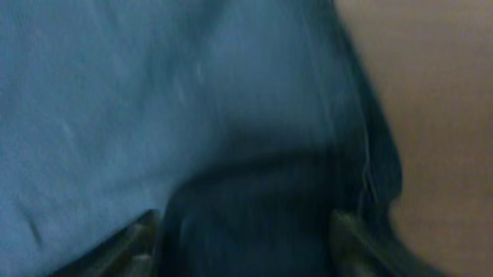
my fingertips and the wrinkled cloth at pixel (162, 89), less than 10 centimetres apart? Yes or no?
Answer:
Yes.
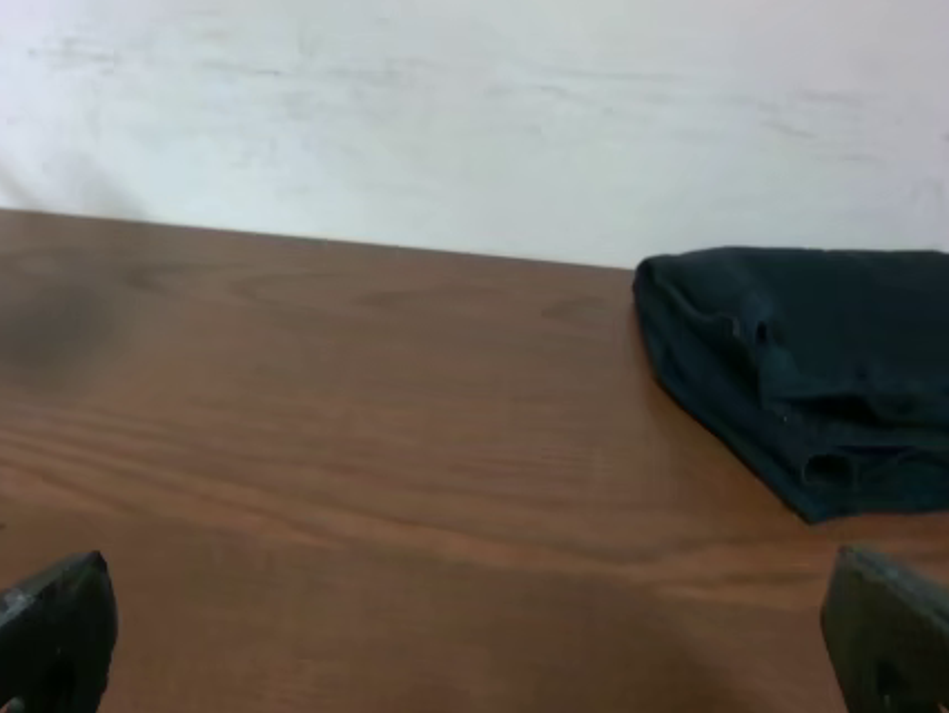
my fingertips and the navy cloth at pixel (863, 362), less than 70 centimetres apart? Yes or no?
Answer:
Yes.
